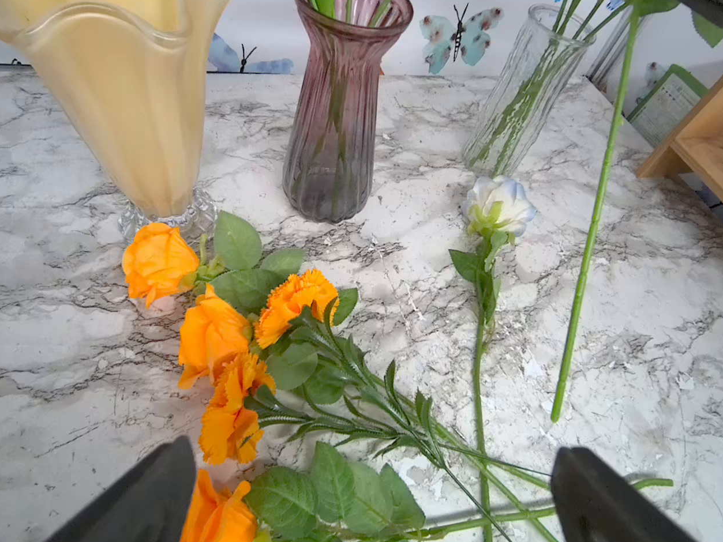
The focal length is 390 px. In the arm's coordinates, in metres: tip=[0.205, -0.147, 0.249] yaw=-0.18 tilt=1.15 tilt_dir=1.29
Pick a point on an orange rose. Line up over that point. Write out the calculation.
Orange rose: at (214, 531)
Spot straight below the gripper: (301, 534)
Error right in the picture: about -0.054 m
Error up in the picture: about -0.002 m
Picture right, in the arm's axes = (cos(yaw), sin(yaw)) = (cos(-0.18), sin(-0.18)) = (0.984, -0.179)
Picture up, in the arm's axes = (-sin(yaw), cos(yaw)) = (0.179, 0.984)
Move = error right * picture right + error up * picture up = -0.054 * (0.984, -0.179) + (-0.002) * (0.179, 0.984) = (-0.053, 0.008) m
Target = tip + move = (0.205, -0.147) + (-0.053, 0.008) = (0.152, -0.139) m
Length of the move = sqrt((-0.053)^2 + 0.008^2) = 0.054 m
Lined up already (within 0.02 m)? 0.054 >= 0.02, so no
